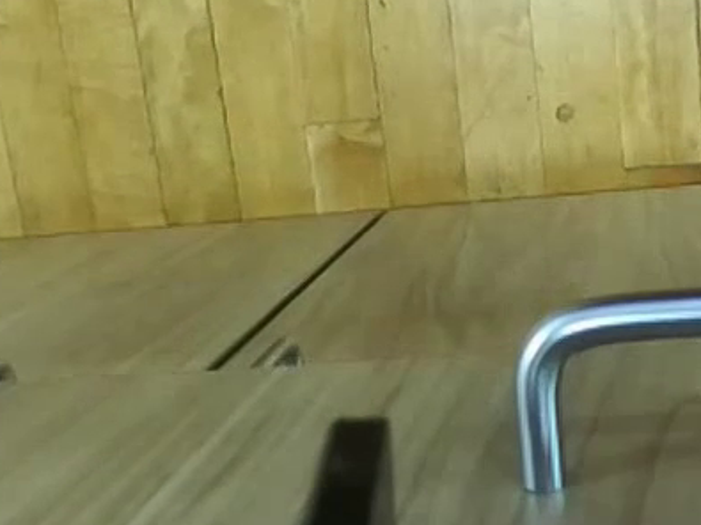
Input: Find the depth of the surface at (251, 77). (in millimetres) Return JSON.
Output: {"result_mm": 962}
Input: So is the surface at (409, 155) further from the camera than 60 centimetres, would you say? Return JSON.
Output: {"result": true}
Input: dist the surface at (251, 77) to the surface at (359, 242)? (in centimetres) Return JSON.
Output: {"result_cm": 21}
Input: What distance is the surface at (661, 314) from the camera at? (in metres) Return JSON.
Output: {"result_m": 0.21}
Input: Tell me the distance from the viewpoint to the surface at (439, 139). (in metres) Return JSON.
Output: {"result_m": 0.94}
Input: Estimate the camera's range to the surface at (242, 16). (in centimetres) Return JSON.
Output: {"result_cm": 95}
